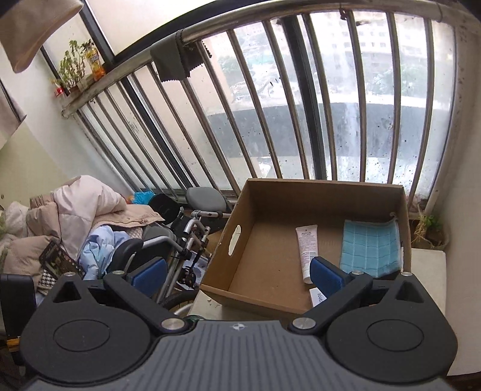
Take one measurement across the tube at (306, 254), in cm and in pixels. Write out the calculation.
Real span ≈ 3.9 cm
Edge pixels: (299, 255), (318, 254)
Span in the image = √((318 − 299)² + (255 − 254)²) = 19 px
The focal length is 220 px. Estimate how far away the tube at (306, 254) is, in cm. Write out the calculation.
Depth = focal length × real span ÷ span in the image = 220 × 3.9 ÷ 19 = 45.2 cm
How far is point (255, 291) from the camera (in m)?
0.458
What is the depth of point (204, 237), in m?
0.815
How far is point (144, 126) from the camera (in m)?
0.992
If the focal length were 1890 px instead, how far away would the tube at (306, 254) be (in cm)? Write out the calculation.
Depth = focal length × real span ÷ span in the image = 1890 × 3.9 ÷ 19 = 387.9 cm
